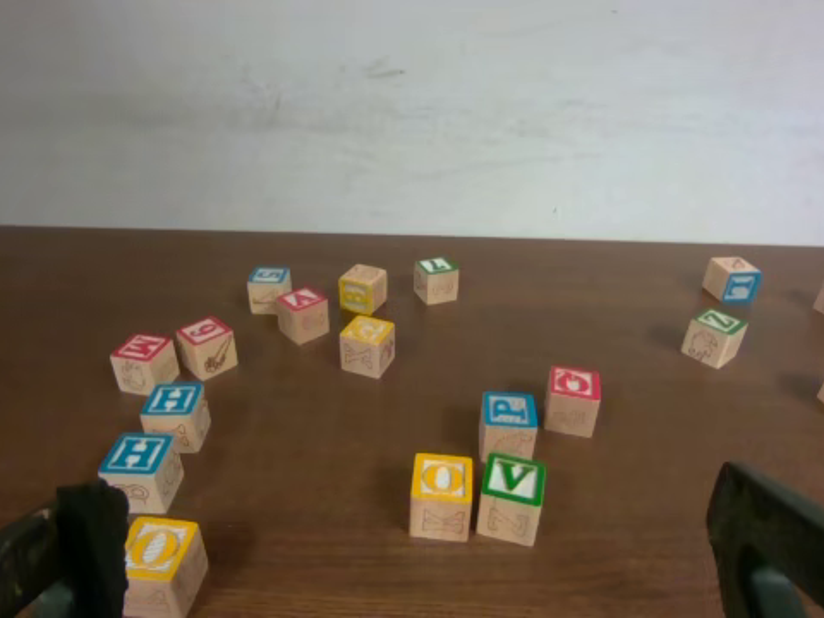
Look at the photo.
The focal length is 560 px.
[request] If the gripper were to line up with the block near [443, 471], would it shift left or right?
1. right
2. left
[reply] 1. right
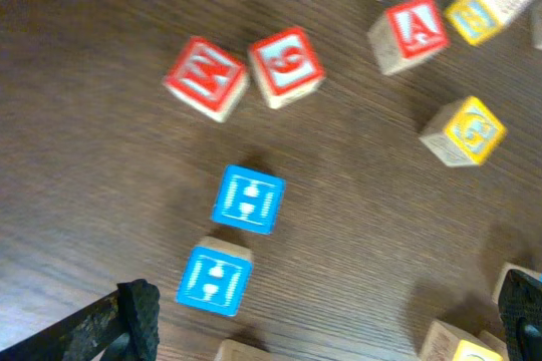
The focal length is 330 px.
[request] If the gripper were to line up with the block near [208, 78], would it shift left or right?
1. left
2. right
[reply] 1. left
